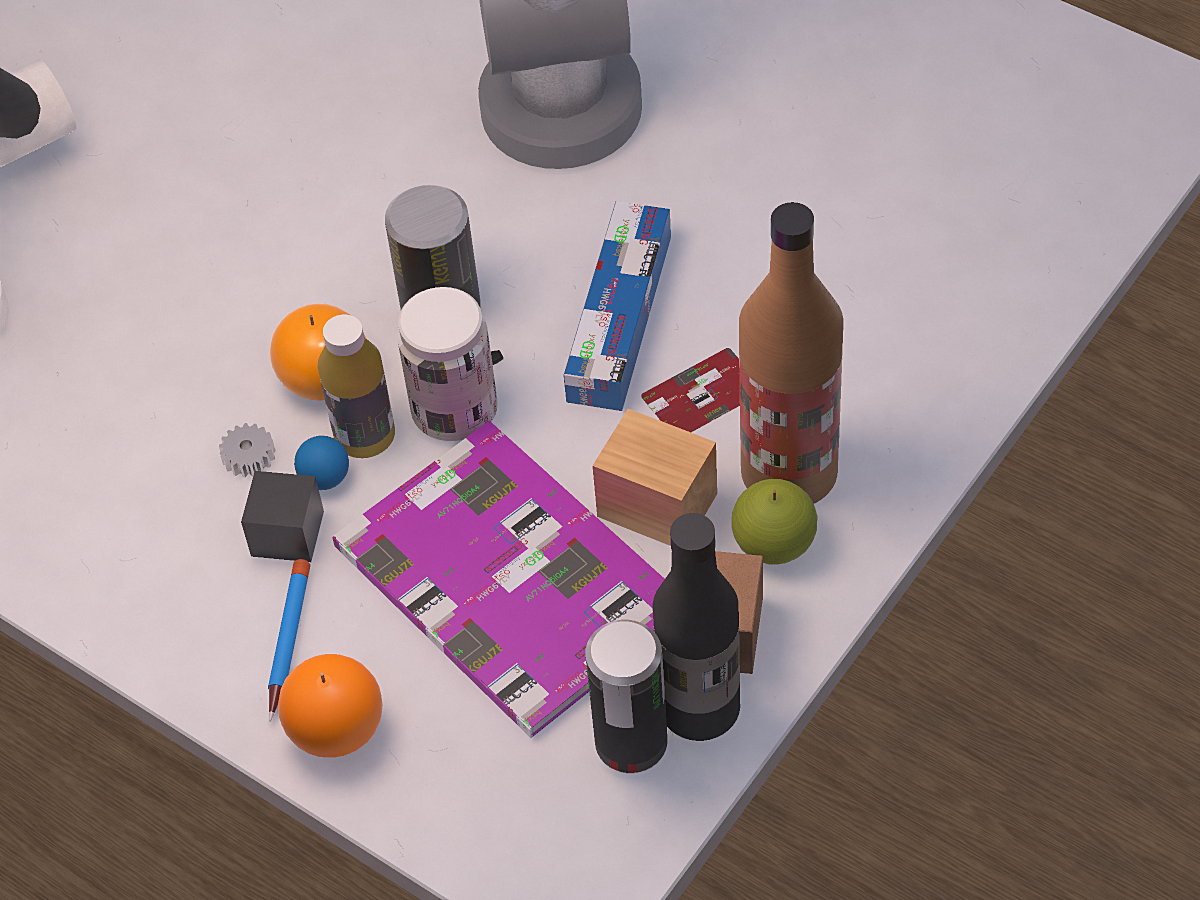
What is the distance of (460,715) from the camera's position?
194.4cm

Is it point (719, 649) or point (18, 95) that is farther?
point (18, 95)

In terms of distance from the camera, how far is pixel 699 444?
1.991m

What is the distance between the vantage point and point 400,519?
2.032m

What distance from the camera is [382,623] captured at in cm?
199.4

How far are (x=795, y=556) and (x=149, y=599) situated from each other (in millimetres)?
496

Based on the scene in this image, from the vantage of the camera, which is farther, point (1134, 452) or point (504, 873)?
point (1134, 452)

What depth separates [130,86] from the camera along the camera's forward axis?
91.93 inches

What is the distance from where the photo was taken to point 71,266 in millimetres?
2217

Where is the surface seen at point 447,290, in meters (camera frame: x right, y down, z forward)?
(-0.118, -0.123, 2.027)

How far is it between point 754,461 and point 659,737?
244mm

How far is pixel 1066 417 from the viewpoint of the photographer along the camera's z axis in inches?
124.85

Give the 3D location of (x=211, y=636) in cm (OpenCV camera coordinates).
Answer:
(-29.5, 14.2, 199.5)

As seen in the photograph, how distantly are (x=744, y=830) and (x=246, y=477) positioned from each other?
0.987 m

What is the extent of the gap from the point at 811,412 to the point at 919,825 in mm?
1043

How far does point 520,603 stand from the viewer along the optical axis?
1.982m

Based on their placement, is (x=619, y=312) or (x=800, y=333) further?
(x=619, y=312)

